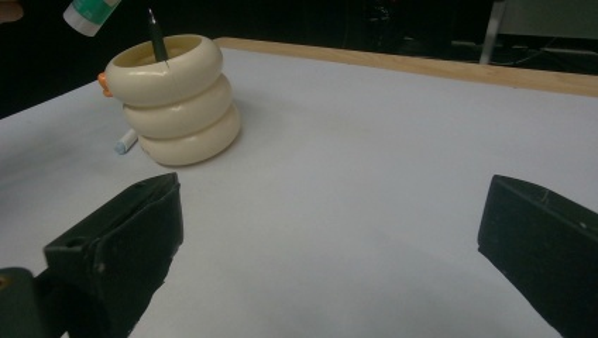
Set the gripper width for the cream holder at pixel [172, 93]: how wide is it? Approximately 93 millimeters.
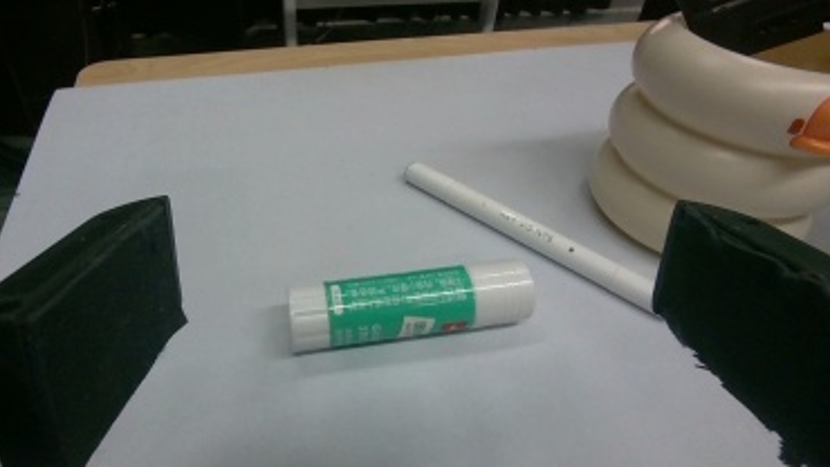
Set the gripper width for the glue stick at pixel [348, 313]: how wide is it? Approximately 24 millimeters.
